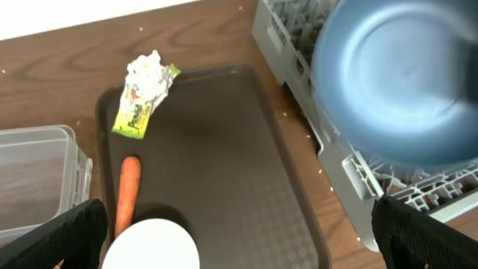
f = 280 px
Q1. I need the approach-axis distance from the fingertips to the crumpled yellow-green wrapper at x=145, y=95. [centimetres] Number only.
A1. 37.3

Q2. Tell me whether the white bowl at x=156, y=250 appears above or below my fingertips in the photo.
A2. below

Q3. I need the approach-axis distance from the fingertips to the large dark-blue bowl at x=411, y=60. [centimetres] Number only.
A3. 22.3

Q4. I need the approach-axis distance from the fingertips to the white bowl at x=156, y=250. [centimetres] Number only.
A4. 19.0

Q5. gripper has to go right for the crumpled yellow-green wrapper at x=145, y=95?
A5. no

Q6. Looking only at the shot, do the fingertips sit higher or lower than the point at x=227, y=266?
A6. higher

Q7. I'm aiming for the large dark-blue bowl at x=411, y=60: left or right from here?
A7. right

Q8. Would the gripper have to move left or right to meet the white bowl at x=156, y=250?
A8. left

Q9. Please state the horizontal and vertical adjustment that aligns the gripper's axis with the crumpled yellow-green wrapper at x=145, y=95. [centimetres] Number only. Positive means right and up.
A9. [-16.1, -11.2]

